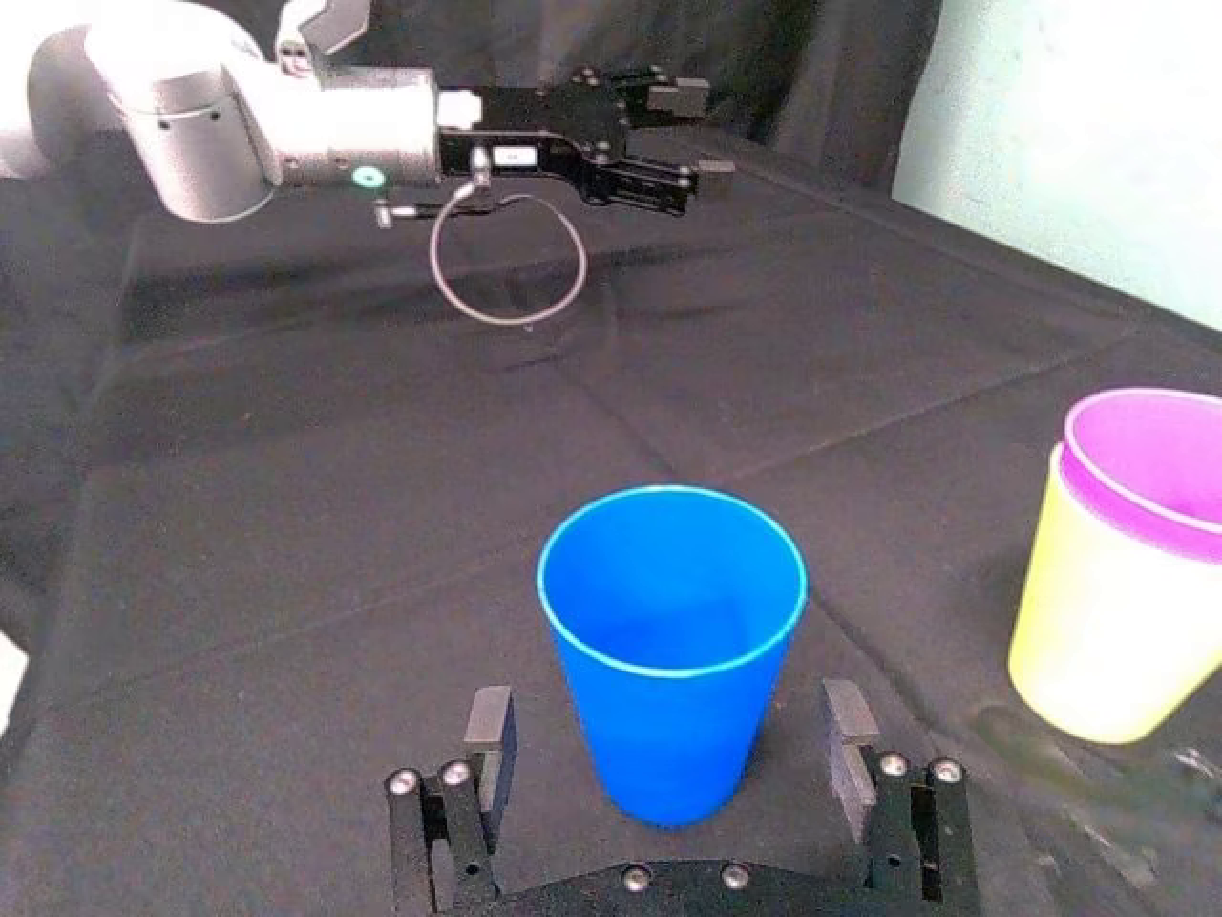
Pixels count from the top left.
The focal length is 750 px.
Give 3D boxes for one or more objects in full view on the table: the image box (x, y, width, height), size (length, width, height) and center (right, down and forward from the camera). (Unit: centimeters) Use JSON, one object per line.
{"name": "blue plastic cup", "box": [537, 485, 271, 342], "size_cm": [6.2, 6.2, 8.3], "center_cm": [1.5, 5.9, 20.4]}

